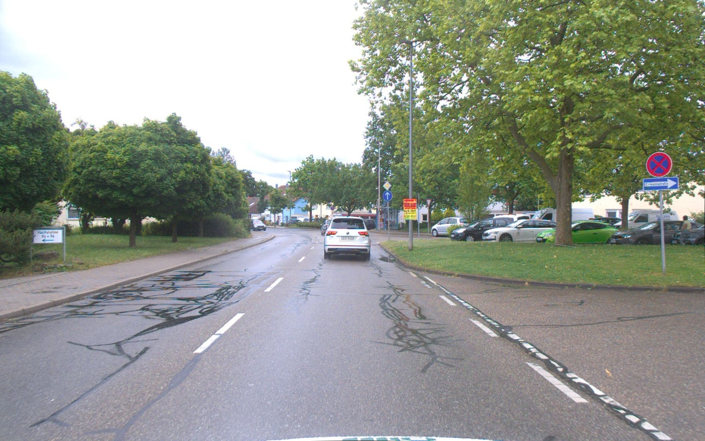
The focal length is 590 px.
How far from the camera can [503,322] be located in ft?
30.7

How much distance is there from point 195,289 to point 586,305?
8400mm

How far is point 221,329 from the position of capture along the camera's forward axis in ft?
28.2

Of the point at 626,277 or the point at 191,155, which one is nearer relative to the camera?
the point at 626,277

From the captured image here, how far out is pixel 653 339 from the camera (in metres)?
8.12

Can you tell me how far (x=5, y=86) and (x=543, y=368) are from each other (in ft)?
59.5

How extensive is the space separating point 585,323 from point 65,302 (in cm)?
950

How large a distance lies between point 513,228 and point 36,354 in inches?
1089

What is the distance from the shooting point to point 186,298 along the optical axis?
1206cm

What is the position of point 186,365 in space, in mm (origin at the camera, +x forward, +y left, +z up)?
(6497, 1879, -1549)

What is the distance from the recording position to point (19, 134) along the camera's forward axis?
17675mm

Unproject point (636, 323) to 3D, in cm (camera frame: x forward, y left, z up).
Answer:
(936, -439, -161)

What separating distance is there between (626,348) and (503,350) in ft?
5.27

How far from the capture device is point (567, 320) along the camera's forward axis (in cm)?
948

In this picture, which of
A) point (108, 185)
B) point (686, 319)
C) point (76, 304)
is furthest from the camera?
point (108, 185)

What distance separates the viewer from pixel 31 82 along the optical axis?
1873cm

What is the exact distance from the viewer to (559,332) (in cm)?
853

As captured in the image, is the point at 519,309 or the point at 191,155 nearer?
the point at 519,309

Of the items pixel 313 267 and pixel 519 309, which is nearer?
pixel 519 309

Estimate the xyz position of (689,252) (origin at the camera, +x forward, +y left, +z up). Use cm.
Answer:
(1721, -962, -99)

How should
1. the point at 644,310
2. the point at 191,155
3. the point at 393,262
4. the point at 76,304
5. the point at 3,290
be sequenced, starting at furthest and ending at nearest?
the point at 191,155 → the point at 393,262 → the point at 3,290 → the point at 76,304 → the point at 644,310

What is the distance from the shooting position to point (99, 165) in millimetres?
24327

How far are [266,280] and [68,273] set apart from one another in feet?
19.0
